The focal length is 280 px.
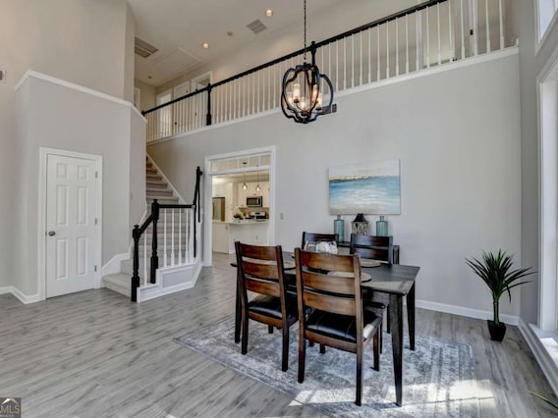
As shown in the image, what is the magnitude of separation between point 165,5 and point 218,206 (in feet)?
21.7

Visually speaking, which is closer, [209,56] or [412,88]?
[412,88]

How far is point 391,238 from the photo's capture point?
2.76 meters

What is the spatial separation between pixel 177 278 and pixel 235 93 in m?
4.14

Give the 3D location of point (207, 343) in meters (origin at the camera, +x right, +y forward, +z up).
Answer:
(-0.69, 2.65, -1.31)

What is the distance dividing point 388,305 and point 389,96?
3.04m

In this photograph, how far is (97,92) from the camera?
4.49 meters

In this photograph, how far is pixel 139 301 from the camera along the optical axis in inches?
150

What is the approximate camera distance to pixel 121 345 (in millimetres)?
2586

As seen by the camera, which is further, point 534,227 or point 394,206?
point 394,206

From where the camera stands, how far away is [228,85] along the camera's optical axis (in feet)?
22.2

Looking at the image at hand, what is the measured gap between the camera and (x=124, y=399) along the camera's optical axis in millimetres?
1859

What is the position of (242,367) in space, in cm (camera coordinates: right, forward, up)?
(-30, 226, -131)

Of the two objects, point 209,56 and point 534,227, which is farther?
point 209,56

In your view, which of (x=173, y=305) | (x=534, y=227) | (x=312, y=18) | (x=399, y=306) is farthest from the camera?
(x=312, y=18)

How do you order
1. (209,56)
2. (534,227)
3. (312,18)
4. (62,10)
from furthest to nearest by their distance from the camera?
(209,56) > (312,18) > (62,10) > (534,227)

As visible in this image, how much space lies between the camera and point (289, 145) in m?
4.87

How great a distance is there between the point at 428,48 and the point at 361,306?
172 inches

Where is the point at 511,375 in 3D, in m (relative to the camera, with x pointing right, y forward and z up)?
(1.80, 2.17, -1.29)

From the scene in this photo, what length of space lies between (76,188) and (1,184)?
109cm

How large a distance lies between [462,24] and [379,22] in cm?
107

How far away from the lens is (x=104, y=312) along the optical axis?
11.2 feet

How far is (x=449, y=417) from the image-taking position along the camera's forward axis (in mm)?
1730
